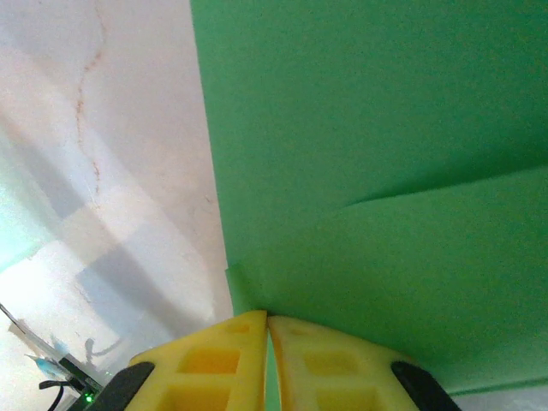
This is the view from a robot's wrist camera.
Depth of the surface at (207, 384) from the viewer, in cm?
5.8cm.
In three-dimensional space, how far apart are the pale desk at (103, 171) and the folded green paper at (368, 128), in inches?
3.0in.
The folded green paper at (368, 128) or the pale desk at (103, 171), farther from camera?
The pale desk.
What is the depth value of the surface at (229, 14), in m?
0.048m.
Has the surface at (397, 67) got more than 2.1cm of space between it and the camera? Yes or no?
Yes.
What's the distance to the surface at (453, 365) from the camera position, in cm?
6.3cm.
